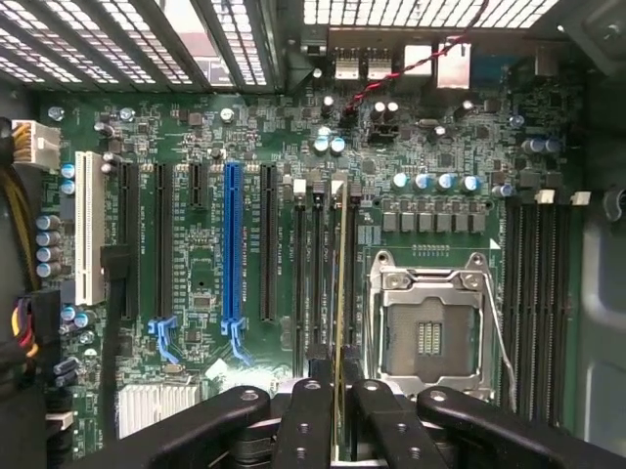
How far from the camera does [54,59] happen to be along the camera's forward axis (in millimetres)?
182

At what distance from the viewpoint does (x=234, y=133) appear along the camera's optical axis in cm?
22.7

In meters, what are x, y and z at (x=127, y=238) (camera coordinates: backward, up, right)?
(-0.224, 0.000, -0.108)

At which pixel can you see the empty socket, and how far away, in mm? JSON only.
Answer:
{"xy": [430, 332], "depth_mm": 228}

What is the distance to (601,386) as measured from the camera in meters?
0.216

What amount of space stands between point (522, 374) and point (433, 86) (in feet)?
0.573

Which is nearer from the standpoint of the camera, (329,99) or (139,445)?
(139,445)

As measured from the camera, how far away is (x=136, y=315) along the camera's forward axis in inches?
8.92

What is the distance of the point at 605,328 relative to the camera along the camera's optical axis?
21.5 cm

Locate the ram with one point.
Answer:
[339, 293]

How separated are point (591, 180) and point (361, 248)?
0.465 ft

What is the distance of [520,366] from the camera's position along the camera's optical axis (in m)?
0.227

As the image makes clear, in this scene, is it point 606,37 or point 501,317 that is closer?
point 606,37

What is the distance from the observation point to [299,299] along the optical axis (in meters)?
0.227

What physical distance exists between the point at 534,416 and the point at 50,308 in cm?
29.1

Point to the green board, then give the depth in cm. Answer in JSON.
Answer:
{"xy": [196, 147], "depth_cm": 22.7}

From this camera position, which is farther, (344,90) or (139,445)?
(344,90)

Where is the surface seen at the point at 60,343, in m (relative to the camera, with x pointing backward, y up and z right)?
(-0.228, -0.062, -0.151)

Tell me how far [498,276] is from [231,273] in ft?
0.518

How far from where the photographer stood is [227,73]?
19.9cm
